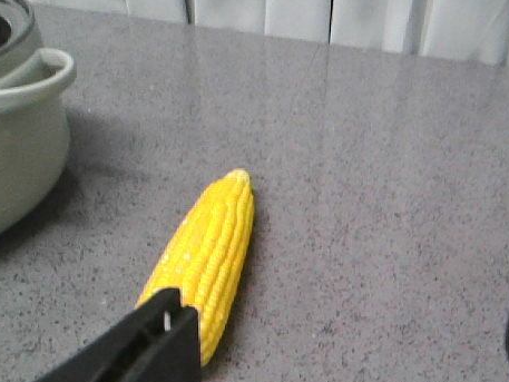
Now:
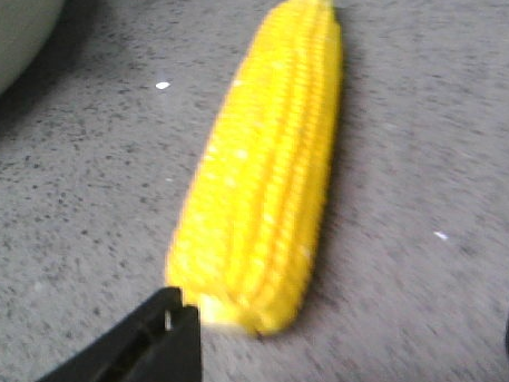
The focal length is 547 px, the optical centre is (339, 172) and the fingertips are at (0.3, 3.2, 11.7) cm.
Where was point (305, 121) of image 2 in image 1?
[229, 243]
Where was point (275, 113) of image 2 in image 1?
[210, 236]
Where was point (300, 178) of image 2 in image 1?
[222, 273]
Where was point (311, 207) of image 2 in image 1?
[227, 292]
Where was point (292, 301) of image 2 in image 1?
[210, 345]
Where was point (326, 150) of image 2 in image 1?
[240, 263]
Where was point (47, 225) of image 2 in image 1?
[28, 317]
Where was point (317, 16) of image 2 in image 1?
[241, 188]
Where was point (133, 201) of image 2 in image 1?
[95, 302]
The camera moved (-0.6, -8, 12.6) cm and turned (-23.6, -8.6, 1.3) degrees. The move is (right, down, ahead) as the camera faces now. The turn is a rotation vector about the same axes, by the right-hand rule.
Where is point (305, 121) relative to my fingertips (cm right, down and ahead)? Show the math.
Match in image 1: (229, 243)
Lens distortion: small
With the camera's turn undone = (229, 243) rotated by (23.6, 8.6, -1.3) degrees = (311, 15)
Disparity in y = 15 - 121 = -106 px
Pixels from centre = 15 - 172 = -157 px
Depth = (focal length * move down - pixels from centre * move ahead) / disparity = (547 * (-8) - (-157) * 12.6) / (-106) = (-4376 - (-1978.2)) / (-106) = -2397.8 / (-106) = 22.6 cm
Right of the camera = (x - centre x) * depth / focal length = (305 - 339) * 22.6 / 547 = -1.4 cm
Down from the camera = (y - centre y) * depth / focal length = (121 - 172) * 22.6 / 547 = -2.1 cm
From the fingertips = (right, down, depth) - fingertips = (-1.4, -2.1, 22.6) - (0.3, 3.2, 11.7) = (-1.7, -5.3, 10.9) cm
If I closed now, would that point be between the fingertips? no
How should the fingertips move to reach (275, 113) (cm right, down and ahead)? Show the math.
Match in image 1: (210, 236)
Lens distortion: small
With the camera's turn undone = (210, 236) rotated by (23.6, 8.6, -1.3) degrees = (291, 8)
Disparity in y = 8 - 113 = -105 px
Pixels from centre = 8 - 172 = -164 px
Depth = (focal length * move down - pixels from centre * move ahead) / disparity = (547 * (-8) - (-164) * 12.6) / (-105) = (-4376 - (-2066.4)) / (-105) = -2309.6 / (-105) = 22.0 cm
Right of the camera = (x - centre x) * depth / focal length = (275 - 339) * 22.0 / 547 = -2.6 cm
Down from the camera = (y - centre y) * depth / focal length = (113 - 172) * 22.0 / 547 = -2.4 cm
From the fingertips = (right, down, depth) - fingertips = (-2.6, -2.4, 22.0) - (0.3, 3.2, 11.7) = (-2.9, -5.6, 10.3) cm
If I closed now, would that point be between the fingertips? no
